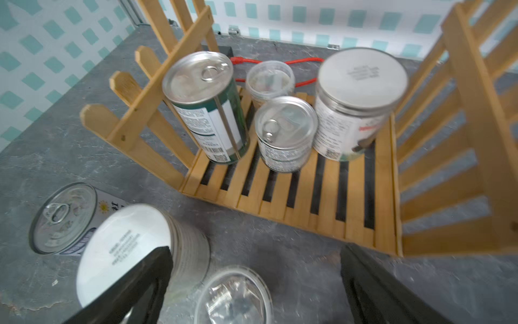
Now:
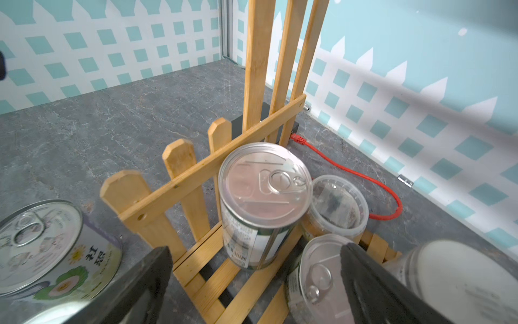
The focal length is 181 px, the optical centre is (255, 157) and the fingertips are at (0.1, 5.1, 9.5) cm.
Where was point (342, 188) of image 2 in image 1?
[273, 69]
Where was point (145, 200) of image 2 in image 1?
[118, 125]
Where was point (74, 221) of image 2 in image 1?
[87, 191]
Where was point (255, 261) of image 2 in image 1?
[230, 148]
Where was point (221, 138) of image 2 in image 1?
[151, 64]
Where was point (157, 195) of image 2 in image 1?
[125, 119]
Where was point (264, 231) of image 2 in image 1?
[209, 105]
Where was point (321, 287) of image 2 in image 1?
[273, 131]
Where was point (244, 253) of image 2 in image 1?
[217, 143]
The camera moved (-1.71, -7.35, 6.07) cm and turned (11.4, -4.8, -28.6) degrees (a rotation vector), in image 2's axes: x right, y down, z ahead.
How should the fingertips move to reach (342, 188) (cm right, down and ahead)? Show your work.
Match in image 1: (273, 69)
Lens distortion: small, but non-square pixels can throw off triangulation
Depth ≈ 22.0 cm
Right of the camera ≈ 10.6 cm
Down from the camera ≈ 3.6 cm
Offset = (right, down, depth) - fingertips = (10.6, 3.6, 22.0) - (0.1, 5.1, 9.5) = (10.5, -1.5, 12.5) cm
If I closed now, would that point be between the fingertips? no
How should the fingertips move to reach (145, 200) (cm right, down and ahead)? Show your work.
Match in image 1: (118, 125)
Lens distortion: small
With the camera's turn undone = (118, 125) rotated by (-11.4, 4.8, 28.6) degrees = (166, 109)
Disparity in y = 109 - 200 = -91 px
Pixels from centre = 109 - 157 = -48 px
Depth = (focal length × move down - pixels from centre × move ahead) / disparity = (181 × (-7.35) - (-48) × 6.07) / (-91) = (-1330.35 - (-291.36)) / (-91) = -1038.99 / (-91) = 11.4 cm
Right of the camera = (x - centre x) × depth / focal length = (145 - 255) × 11.4 / 181 = -6.9 cm
Down from the camera = (y - centre y) × depth / focal length = (200 - 157) × 11.4 / 181 = 2.7 cm
Offset = (right, down, depth) - fingertips = (-6.9, 2.7, 11.4) - (0.1, 5.1, 9.5) = (-7.0, -2.4, 1.9) cm
If I closed now, would that point be between the fingertips? no
